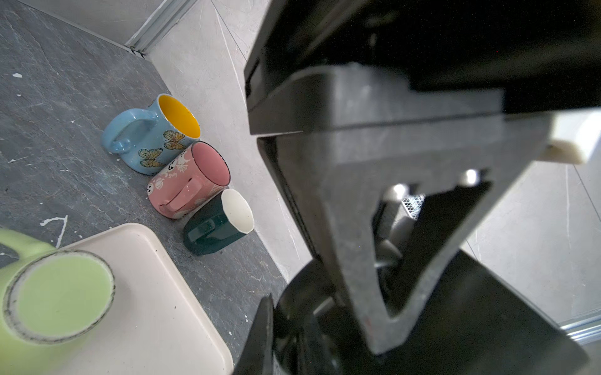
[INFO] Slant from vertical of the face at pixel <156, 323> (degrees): 87 degrees
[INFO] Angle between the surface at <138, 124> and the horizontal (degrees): 87 degrees
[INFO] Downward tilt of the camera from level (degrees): 12 degrees
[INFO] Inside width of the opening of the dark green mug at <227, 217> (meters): 0.08 m
